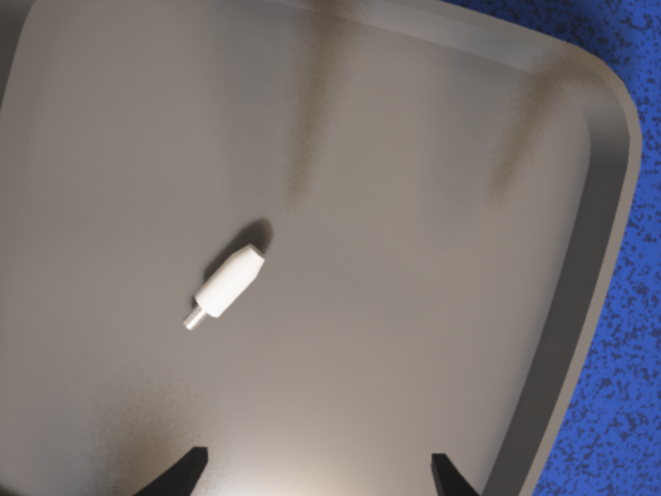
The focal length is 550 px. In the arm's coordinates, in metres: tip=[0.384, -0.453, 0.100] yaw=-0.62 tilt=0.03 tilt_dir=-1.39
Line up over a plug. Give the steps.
Plug: at (225, 285)
Where the gripper would land: (326, 381)
Offset right in the image ≈ -0.034 m
Offset up in the image ≈ 0.037 m
Image right, in the arm's axes = (cos(yaw), sin(yaw)) = (cos(-0.62), sin(-0.62)) = (0.814, -0.581)
Image up, in the arm's axes = (-sin(yaw), cos(yaw)) = (0.581, 0.814)
Move = offset right × image right + offset up × image up = -0.034 × (0.814, -0.581) + 0.037 × (0.581, 0.814) = (-0.006, 0.050) m
Target = tip + move = (0.384, -0.453) + (-0.006, 0.050) = (0.378, -0.403) m
Length of the move = √((-0.006)² + 0.050²) = 0.050 m
Lined up before the move (within 0.02 m)? 0.050 ≥ 0.02, so no
